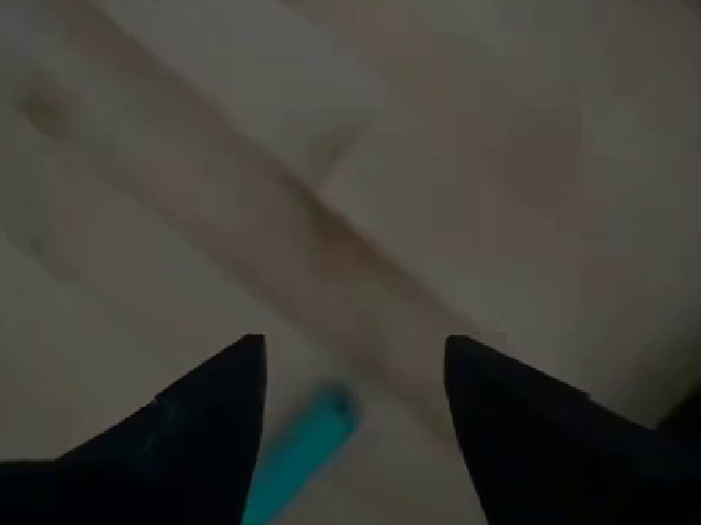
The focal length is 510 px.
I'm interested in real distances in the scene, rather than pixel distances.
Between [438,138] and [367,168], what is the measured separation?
0.094 feet

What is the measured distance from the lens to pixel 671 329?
21.0 cm

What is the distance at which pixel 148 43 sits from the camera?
19.2 cm

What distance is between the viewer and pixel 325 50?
192 millimetres

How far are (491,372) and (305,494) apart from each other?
173 millimetres

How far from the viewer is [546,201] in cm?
20.1

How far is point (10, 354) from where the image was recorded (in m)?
0.218

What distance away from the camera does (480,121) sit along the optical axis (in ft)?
0.643

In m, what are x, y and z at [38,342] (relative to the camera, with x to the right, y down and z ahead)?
(-0.140, 0.036, 0.217)

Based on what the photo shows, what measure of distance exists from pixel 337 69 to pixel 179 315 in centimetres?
11.9

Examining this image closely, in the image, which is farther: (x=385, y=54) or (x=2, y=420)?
(x=2, y=420)

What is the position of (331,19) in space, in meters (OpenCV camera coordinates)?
(-0.007, -0.090, 0.189)

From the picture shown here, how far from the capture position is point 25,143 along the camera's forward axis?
0.655 ft

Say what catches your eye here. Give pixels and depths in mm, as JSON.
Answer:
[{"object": "teal block", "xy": [297, 458], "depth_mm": 219}]

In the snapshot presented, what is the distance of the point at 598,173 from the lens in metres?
0.199

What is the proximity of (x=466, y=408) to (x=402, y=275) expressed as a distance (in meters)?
0.115

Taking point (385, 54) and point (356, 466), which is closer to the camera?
point (385, 54)
